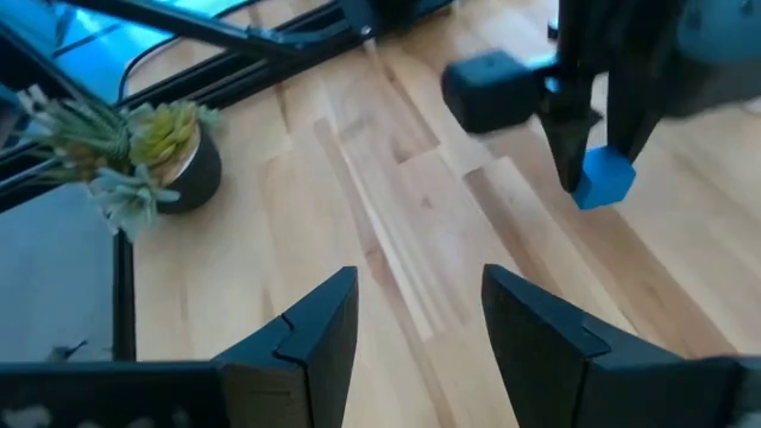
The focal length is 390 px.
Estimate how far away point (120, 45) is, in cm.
57.1
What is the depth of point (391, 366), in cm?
27.7
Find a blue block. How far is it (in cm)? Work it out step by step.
Pixel: (609, 174)
Edge pixels: (597, 206), (615, 149)
Apparent size = √((615 − 597)² + (206 − 149)²) = 60 px
True size ≈ 4.0 cm
Depth = focal length × true size ÷ apparent size = 390 × 4.0 ÷ 60 = 26.0 cm
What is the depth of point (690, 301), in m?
0.254
